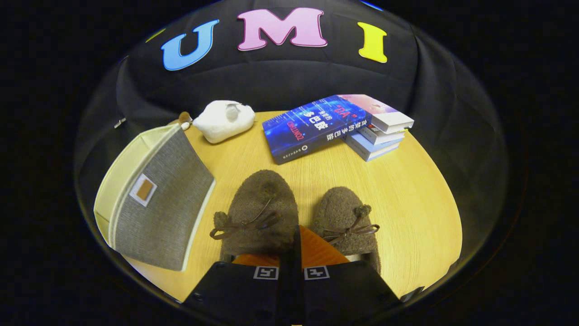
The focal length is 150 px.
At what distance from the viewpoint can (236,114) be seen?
37.3cm

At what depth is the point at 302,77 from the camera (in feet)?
1.692

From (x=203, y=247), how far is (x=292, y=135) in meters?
0.341

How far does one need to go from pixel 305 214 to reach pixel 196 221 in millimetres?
219

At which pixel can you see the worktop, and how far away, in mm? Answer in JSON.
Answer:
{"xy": [407, 203], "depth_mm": 247}

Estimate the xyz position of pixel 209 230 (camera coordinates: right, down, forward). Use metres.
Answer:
(-0.162, 0.135, 0.230)

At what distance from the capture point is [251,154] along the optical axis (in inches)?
15.07

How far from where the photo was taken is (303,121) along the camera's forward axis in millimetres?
371

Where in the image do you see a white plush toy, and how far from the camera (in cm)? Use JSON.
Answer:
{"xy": [225, 120], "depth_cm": 36.6}

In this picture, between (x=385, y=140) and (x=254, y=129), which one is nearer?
(x=385, y=140)

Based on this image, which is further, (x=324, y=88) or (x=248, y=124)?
(x=324, y=88)

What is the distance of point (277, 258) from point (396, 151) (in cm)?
45.7

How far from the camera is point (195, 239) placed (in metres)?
0.212

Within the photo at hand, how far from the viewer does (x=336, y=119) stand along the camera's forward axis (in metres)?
0.338

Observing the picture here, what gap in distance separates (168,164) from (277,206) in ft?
0.619

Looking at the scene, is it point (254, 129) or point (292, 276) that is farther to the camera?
point (254, 129)

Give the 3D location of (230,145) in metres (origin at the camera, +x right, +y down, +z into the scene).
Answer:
(-0.190, -0.083, 0.416)

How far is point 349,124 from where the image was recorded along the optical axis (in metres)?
0.322

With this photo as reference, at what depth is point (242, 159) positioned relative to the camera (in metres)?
0.369
